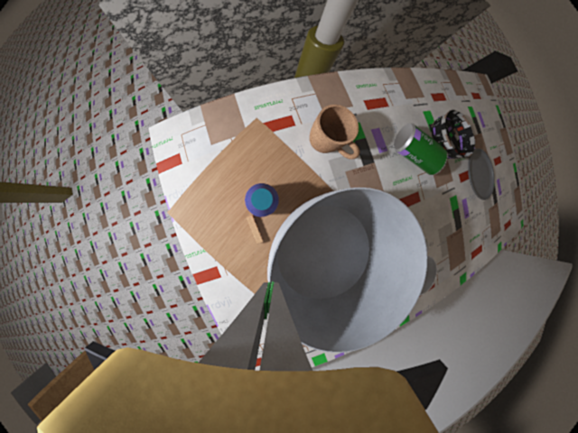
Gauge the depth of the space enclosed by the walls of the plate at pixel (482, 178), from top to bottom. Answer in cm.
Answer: 1.1
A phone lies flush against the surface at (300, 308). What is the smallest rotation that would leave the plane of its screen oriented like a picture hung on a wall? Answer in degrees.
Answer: 11
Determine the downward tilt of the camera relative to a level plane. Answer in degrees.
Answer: 82
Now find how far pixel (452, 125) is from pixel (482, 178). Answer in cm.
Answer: 19.3
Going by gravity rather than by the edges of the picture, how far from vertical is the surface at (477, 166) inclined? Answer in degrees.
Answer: 90
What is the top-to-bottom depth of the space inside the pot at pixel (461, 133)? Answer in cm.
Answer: 5.1
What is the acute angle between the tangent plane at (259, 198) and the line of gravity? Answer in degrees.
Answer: 90
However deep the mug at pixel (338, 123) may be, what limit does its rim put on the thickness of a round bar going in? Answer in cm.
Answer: 6.4
